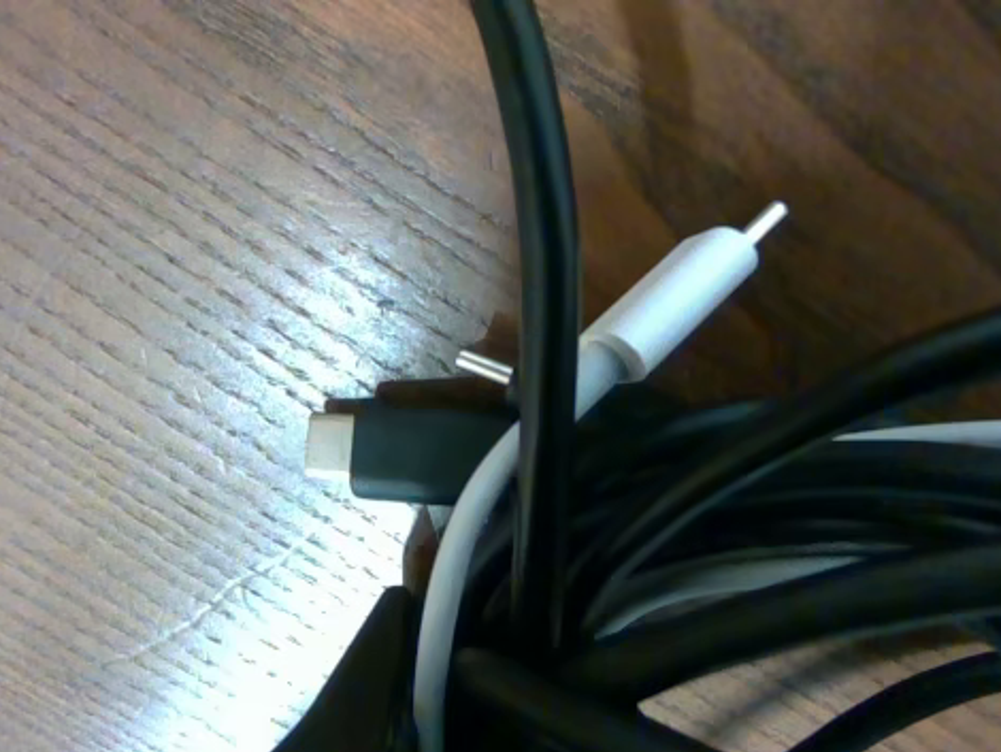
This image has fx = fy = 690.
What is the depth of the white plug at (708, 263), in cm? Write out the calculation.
Physical size ≈ 2.3 cm
Edge pixels: (616, 352), (773, 202)
Size in the image = sqrt((773 - 616)^2 + (352 - 202)^2) = 217 px
Depth = focal length * physical size / size in the image = 690 * 2.3 / 217 = 7.3 cm
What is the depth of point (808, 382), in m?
0.079
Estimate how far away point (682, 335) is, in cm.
7.3
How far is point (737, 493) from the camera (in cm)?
7.4
